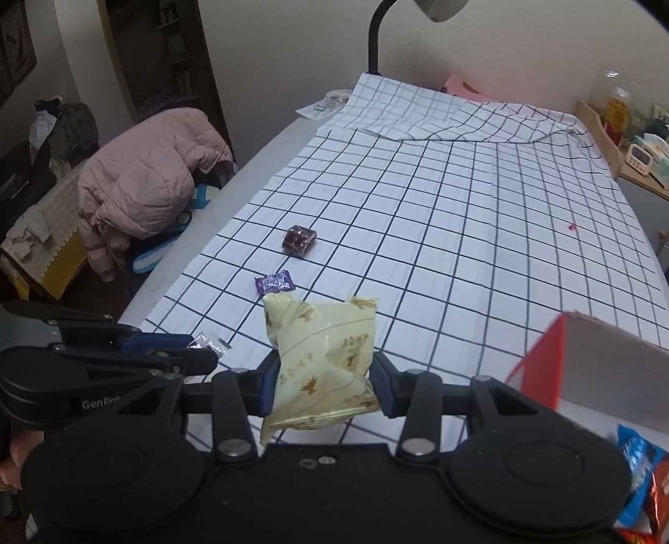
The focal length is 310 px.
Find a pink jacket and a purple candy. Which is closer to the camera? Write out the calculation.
Pink jacket: at (136, 186), depth ≈ 75.2 cm
Purple candy: at (279, 282), depth ≈ 34.2 cm
Comparison: 34.2 < 75.2
Closer to the camera: purple candy
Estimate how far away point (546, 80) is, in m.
0.612
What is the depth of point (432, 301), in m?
0.320
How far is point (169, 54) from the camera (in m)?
2.230
